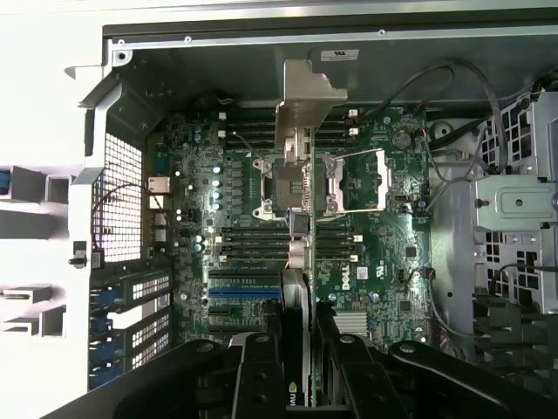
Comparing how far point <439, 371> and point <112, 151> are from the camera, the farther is point <112, 151>.
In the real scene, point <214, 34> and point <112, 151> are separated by 0.124 m, point to point.
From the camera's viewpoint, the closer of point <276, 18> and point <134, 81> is point <276, 18>.
